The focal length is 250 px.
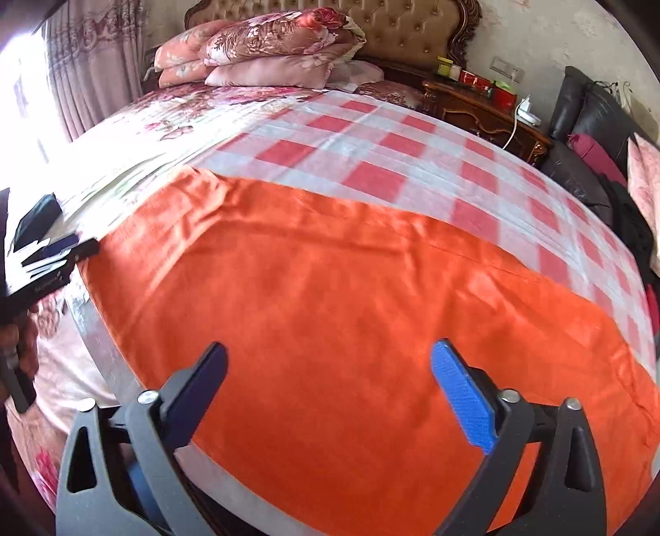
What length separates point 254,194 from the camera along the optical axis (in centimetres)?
22.5

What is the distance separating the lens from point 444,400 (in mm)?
134

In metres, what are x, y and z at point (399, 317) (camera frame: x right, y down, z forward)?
(0.045, 0.029, 0.167)

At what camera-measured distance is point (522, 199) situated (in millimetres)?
274

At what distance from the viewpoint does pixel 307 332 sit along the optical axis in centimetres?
16.1

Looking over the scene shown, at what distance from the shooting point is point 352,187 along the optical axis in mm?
249

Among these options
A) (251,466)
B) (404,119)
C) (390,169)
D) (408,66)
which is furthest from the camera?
(408,66)

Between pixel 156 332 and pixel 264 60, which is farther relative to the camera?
pixel 264 60

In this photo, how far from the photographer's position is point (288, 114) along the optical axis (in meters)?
0.362

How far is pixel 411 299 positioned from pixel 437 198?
0.137 m

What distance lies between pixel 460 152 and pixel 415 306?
0.296 metres

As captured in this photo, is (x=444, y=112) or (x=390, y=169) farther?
(x=444, y=112)

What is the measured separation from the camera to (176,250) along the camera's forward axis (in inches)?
7.61

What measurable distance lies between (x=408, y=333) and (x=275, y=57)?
1116mm

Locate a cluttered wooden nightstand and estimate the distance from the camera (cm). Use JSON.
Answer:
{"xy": [474, 103], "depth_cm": 69.5}

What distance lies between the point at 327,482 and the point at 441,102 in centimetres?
110.7

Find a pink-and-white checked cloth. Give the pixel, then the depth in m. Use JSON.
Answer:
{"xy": [371, 144], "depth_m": 0.306}

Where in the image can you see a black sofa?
[586,114]

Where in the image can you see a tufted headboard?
(413,32)

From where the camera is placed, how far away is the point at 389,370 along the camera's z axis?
0.483 ft

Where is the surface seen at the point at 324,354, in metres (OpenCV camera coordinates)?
(-0.005, 0.050, 0.153)
